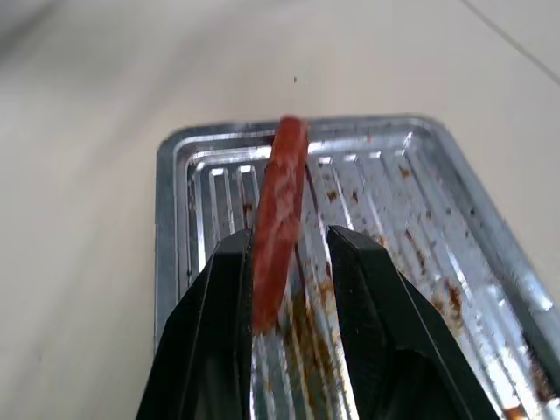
distance from camera to the sausage?
12.2 centimeters
What's the sausage's width?
1.6 centimeters
Could you tell me how long the sausage is in the real world?
8.8 centimeters
Say how far the tray @ (x=391, y=178) is from the sausage @ (x=278, y=213).
6.7 centimeters
At what distance from the camera does the tray appear?
16.1 centimeters
